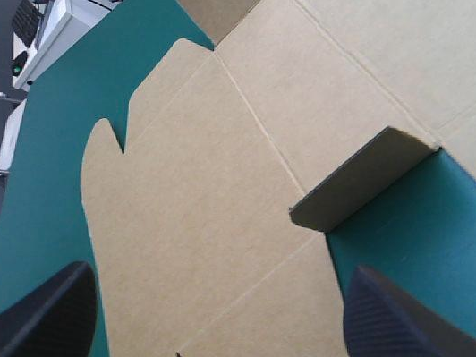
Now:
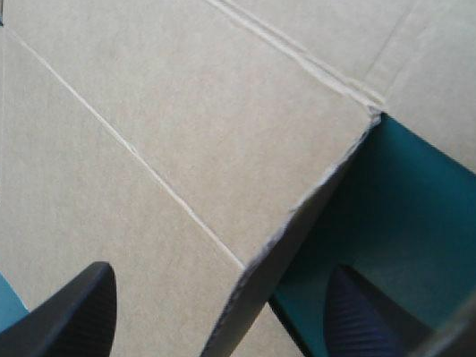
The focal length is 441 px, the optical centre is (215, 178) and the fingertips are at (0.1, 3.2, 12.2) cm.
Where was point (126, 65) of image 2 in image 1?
[294, 94]
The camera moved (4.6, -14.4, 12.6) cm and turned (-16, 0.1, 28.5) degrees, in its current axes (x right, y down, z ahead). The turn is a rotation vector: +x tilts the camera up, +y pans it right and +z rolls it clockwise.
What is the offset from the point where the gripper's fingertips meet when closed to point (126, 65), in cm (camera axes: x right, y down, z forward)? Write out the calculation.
In image 1: (294, 94)
Lens distortion: small
With the camera's turn undone = (294, 94) rotated by (16, -0.1, -28.5) degrees = (214, -71)
Disparity in y = -71 − 65 = -136 px
Pixels from centre = -71 − 178 = -249 px
Depth = (focal length × move down − pixels from centre × move ahead) / disparity = (441 × (-14.4) − (-249) × 12.6) / (-136) = (-6350.4 − (-3137.4)) / (-136) = -3213 / (-136) = 23.6 cm
Right of the camera = (x − centre x) × depth / focal length = (126 − 215) × 23.6 / 441 = -4.8 cm
Down from the camera = (y − centre y) × depth / focal length = (65 − 178) × 23.6 / 441 = -6.0 cm
From the fingertips = (right, down, depth) − fingertips = (-4.8, -6.0, 23.6) − (0.1, 3.2, 12.2) = (-4.9, -9.2, 11.4) cm
Between the fingers? no
